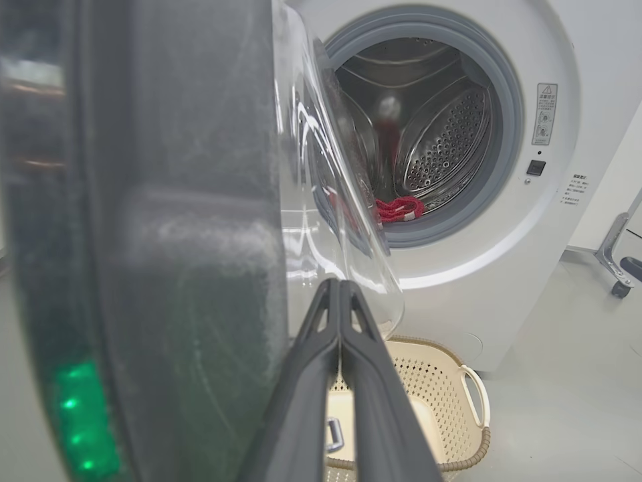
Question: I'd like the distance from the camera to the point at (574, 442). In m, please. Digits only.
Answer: 0.553

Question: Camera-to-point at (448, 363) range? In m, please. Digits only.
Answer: 0.535

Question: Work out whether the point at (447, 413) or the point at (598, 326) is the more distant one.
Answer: point at (598, 326)

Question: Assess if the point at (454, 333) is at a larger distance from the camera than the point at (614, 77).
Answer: yes

